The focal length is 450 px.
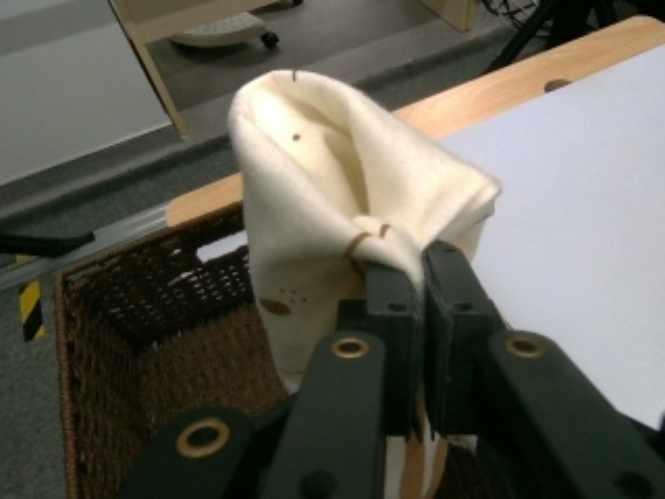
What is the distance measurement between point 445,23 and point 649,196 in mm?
1588

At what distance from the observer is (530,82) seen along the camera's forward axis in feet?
2.028

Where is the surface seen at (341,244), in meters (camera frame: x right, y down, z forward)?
(0.002, -0.001, 0.102)

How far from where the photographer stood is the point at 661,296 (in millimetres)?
394

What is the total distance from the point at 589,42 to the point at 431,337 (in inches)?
29.95

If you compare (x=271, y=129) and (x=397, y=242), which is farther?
(x=271, y=129)

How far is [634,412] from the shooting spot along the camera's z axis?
0.341 m

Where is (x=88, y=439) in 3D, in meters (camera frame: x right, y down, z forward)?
(-0.145, 0.113, 0.276)

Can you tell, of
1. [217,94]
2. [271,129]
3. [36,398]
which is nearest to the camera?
[271,129]

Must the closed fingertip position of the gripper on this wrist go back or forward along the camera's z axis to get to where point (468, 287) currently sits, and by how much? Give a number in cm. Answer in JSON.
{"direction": "back", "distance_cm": 2.9}

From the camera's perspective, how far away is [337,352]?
0.233 ft

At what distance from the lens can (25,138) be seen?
131.5 cm

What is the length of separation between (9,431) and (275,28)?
164.7cm

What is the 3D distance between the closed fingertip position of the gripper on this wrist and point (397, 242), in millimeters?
18

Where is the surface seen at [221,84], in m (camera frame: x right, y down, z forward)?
(-0.408, -0.612, 1.695)

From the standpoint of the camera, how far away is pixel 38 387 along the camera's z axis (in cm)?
108.3

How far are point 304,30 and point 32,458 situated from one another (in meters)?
1.687

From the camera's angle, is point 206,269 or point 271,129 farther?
point 206,269

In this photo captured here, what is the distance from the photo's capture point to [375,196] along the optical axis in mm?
119

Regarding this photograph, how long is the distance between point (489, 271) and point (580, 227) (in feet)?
0.371

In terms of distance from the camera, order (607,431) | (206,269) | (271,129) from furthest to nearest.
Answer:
(206,269), (271,129), (607,431)

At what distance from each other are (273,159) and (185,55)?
1962 millimetres

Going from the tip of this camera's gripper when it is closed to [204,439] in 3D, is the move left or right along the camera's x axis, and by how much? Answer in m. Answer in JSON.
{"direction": "left", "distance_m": 0.034}

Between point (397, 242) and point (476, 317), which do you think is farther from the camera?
point (397, 242)

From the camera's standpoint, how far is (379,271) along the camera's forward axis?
0.095 m

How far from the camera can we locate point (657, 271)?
40.9 cm

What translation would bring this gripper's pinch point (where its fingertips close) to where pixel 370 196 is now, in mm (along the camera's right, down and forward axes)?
(-7, -22, 8)
